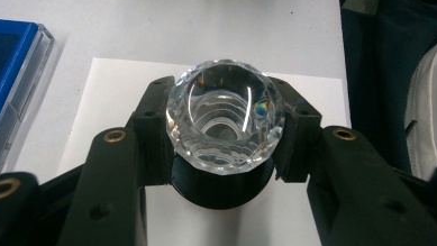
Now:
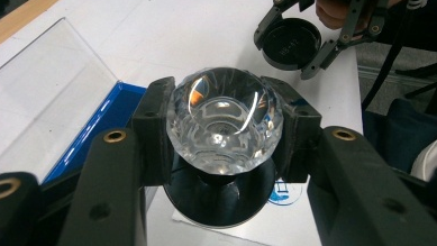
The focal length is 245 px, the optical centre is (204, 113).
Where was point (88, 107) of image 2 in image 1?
out of view
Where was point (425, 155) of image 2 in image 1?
[431, 62]
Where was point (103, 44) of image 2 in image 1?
out of view
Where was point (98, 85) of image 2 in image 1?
out of view
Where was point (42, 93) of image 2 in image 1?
out of view
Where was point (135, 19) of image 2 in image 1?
out of view
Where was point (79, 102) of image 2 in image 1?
out of view
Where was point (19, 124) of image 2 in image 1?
out of view
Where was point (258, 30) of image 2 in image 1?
out of view
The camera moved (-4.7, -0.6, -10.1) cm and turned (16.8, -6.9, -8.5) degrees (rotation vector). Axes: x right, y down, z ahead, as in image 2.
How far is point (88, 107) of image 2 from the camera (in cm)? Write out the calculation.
Match in image 1: out of view, so can't triangulate
Estimated depth ≈ 27.8 cm
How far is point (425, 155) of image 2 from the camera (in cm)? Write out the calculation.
Match in image 1: (431, 62)
Lens distortion: small
With the camera's turn undone = (431, 62) rotated by (-16.8, 6.9, 8.5) degrees = (494, 174)
Parallax in x = 494 − 425 = 69 px
Pixels from centre = 494 − 204 = 290 px
Depth = (focal length × move right − pixels from centre × move ahead) / parallax = (245 × (-4.7) − 290 × (-10.1)) / 69 = (-1151.5 − (-2929)) / 69 = 1777.5 / 69 = 25.8 cm
